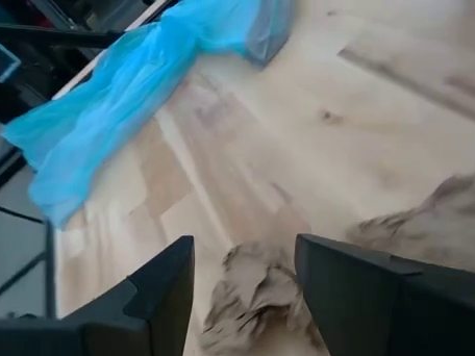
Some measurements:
To aim the arm at the brown wad near (258, 297), jog it 0.015 meters to the right and 0.071 meters down.
The forward offset of the brown wad near (258, 297) from the gripper's fingertips along the tool axis is 0.064 meters.
